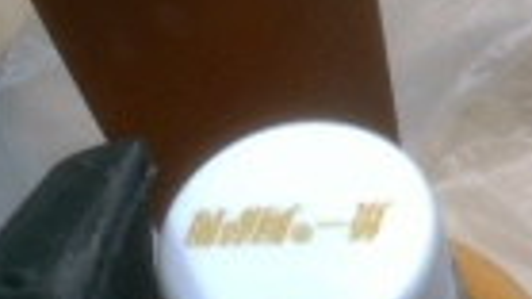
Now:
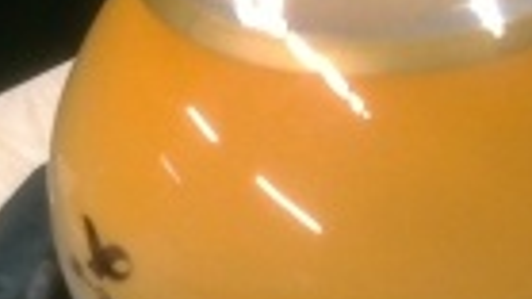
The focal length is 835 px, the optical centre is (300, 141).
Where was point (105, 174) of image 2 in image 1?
moved
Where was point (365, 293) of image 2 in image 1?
out of view
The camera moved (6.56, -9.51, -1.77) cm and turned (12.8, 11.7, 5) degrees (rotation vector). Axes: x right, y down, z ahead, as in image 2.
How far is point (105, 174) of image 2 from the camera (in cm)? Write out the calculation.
Match in image 1: it moved, so can't triangulate
Estimated depth ≈ 6.6 cm
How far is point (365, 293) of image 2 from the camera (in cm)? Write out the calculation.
Match in image 1: out of view, so can't triangulate
Estimated depth ≈ 5.7 cm
